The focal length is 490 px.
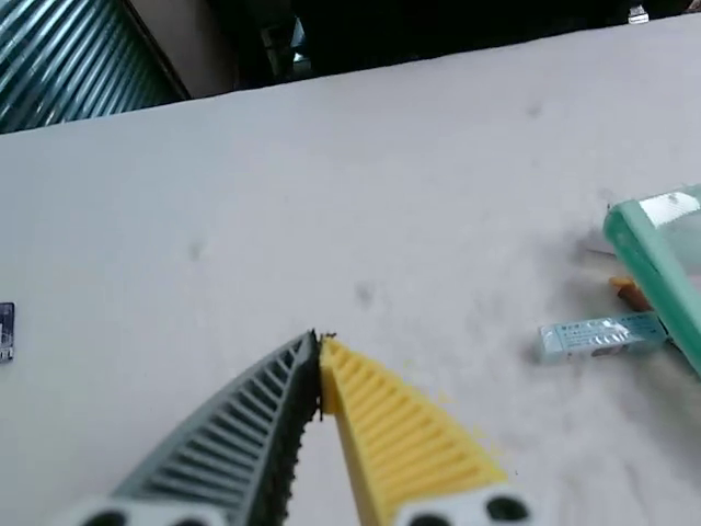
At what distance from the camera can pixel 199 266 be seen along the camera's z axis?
1.157 feet

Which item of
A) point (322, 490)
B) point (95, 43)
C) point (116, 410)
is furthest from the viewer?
point (95, 43)

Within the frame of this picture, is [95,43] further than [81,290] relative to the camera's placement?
Yes

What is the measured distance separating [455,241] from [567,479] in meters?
0.16

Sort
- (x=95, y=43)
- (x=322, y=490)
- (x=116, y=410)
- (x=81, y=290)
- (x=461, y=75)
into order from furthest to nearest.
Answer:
(x=95, y=43) → (x=461, y=75) → (x=81, y=290) → (x=116, y=410) → (x=322, y=490)

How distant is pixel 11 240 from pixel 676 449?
0.47 m

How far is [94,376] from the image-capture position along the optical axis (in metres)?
0.31

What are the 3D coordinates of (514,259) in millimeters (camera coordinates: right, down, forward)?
(103, -4, 311)

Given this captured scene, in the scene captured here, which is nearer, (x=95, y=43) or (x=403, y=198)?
(x=403, y=198)

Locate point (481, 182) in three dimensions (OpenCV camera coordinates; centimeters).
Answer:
(9.5, -6.0, 36.0)

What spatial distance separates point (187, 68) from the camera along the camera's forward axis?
3.686ft

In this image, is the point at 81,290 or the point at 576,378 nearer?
the point at 576,378

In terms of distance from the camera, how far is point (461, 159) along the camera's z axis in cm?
37.9

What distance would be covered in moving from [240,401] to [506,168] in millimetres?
311

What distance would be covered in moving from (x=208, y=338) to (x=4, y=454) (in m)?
0.13

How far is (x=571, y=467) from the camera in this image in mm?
228

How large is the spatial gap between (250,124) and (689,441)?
1.300ft

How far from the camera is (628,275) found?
28.9cm

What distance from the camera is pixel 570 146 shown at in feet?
1.21

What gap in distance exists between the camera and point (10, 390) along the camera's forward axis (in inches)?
12.28

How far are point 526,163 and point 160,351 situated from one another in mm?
284

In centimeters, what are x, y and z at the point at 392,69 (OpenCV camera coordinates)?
(4.0, -18.6, 47.3)

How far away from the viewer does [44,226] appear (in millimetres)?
412
